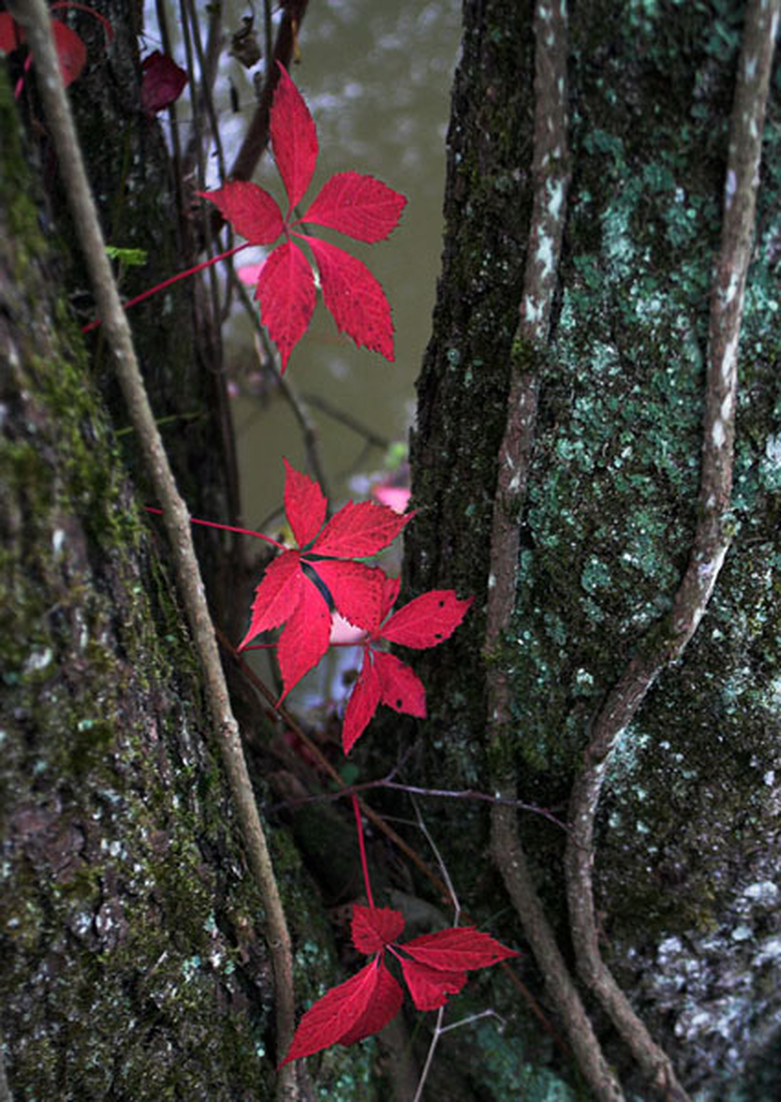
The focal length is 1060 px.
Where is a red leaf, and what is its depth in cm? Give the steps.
Location: (293, 138)
Edge pixels: (283, 67), (300, 201)
Size in the image = sqrt((300 - 283)^2 + (201 - 67)^2) = 135 px
Real size ≈ 7.4 cm
Distance = focal length * real size / size in the image = 1060 * 7.4 / 135 = 58.1 cm
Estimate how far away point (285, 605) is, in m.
0.611
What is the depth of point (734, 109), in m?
0.528
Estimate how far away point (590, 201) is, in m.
0.572
